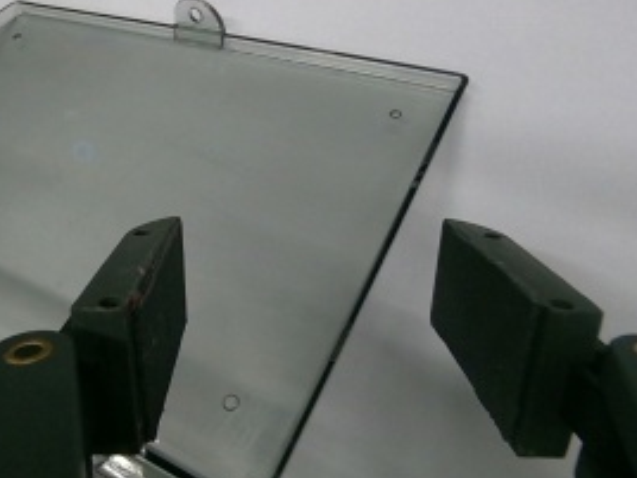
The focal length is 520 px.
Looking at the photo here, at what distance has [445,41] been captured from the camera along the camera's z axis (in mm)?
156

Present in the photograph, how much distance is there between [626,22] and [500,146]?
0.163 feet

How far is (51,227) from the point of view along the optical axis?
158 mm

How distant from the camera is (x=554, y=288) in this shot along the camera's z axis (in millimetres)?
72

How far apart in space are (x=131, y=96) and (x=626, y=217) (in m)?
0.149

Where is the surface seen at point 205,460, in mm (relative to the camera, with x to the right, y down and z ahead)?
(-28, 54, 124)

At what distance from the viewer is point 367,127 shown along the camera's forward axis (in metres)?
0.151

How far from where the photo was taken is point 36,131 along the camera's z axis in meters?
0.174

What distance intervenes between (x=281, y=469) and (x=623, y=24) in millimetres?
147

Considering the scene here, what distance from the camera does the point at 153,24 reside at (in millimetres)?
182

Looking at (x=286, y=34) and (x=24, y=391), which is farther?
(x=286, y=34)

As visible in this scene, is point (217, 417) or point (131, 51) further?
point (131, 51)

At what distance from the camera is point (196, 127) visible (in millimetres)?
162

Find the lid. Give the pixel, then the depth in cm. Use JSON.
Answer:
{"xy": [181, 158], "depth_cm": 15.8}

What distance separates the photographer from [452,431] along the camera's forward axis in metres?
0.118

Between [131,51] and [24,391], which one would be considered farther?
[131,51]

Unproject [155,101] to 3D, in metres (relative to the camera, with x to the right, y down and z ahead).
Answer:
(-0.055, -0.046, 0.169)

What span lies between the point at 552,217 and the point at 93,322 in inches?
4.35
